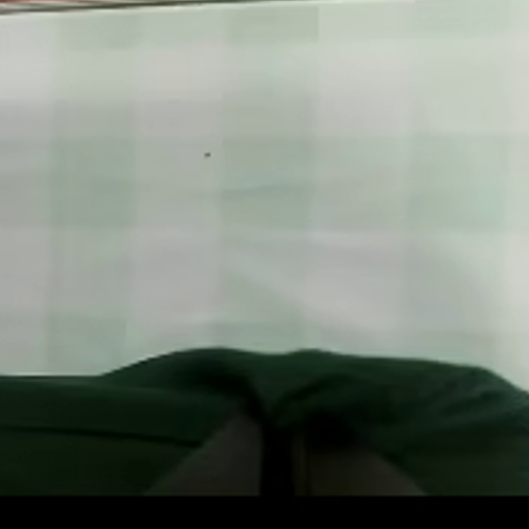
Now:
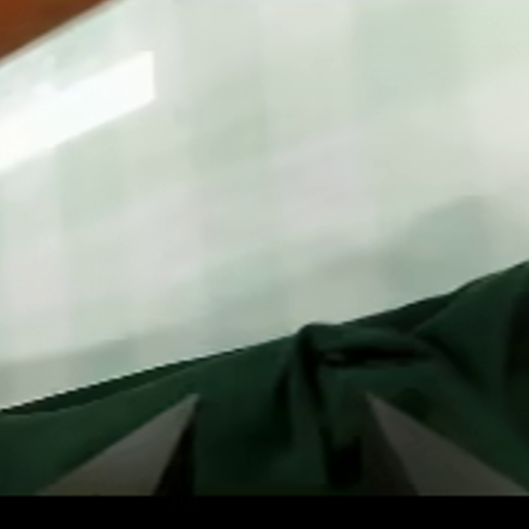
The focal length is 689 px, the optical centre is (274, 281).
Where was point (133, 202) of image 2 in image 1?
[124, 227]
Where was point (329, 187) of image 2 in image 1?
[344, 274]
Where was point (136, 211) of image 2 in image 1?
[127, 237]
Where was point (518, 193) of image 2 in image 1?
[517, 330]
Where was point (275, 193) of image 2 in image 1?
[287, 263]
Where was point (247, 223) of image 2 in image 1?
[252, 283]
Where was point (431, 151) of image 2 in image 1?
[450, 271]
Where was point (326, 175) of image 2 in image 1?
[343, 262]
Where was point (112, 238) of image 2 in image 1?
[94, 258]
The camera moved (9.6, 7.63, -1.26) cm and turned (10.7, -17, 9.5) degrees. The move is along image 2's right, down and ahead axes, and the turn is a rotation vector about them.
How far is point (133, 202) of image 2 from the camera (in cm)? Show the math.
In image 1: (124, 227)
Lens distortion: small
Corrected for the turn = (124, 227) rotated by (-10.7, 17, -9.5) degrees = (334, 364)
Shift in x = 334 - 133 = 201 px
Pixels from centre = 334 - 274 = 60 px
Depth = (focal length * move right - pixels from centre * move ahead) / shift = (689 * 9.6 - 60 * (-1.26)) / 201 = (6614.4 - (-75.6)) / 201 = 6690 / 201 = 33.3 cm
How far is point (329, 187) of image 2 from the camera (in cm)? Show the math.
In image 1: (344, 274)
Lens distortion: small
Corrected for the turn = (344, 274) rotated by (-10.7, 17, -9.5) degrees = (575, 378)
Shift in x = 575 - 329 = 246 px
Pixels from centre = 575 - 274 = 301 px
Depth = (focal length * move right - pixels from centre * move ahead) / shift = (689 * 9.6 - 301 * (-1.26)) / 246 = (6614.4 - (-379.26)) / 246 = 6993.66 / 246 = 28.4 cm
